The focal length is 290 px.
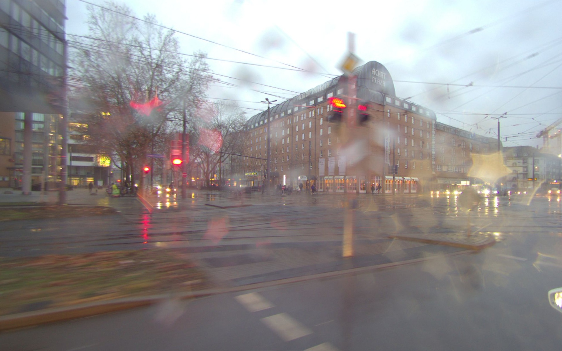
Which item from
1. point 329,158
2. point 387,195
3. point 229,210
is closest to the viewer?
point 229,210

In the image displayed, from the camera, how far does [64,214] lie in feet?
43.1

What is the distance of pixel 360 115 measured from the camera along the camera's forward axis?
612cm

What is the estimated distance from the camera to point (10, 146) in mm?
57514

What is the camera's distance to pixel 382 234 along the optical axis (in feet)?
29.5

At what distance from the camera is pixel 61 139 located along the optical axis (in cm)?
1708

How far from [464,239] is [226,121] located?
55151mm

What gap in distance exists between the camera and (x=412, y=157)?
7405 centimetres

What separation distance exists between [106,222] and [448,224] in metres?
13.2

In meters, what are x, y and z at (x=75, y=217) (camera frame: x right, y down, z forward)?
(-8.95, 1.66, 12.44)

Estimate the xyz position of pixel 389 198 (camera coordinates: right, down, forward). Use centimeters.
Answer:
(2242, 431, 6081)

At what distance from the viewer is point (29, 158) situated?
116ft

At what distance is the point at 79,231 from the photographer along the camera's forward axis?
8.81 metres

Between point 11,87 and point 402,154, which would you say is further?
point 402,154

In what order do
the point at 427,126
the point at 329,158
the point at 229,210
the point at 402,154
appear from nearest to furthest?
1. the point at 229,210
2. the point at 329,158
3. the point at 402,154
4. the point at 427,126

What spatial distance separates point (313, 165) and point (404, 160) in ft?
75.8

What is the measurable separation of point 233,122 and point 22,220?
52.7 m

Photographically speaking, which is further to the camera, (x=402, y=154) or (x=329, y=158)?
(x=402, y=154)

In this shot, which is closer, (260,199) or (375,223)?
(375,223)

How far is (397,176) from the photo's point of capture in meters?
68.8

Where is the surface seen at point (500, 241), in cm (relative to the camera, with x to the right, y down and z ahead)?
(580, 163, 767)

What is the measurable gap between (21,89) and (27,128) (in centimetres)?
768

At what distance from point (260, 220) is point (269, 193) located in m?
28.6
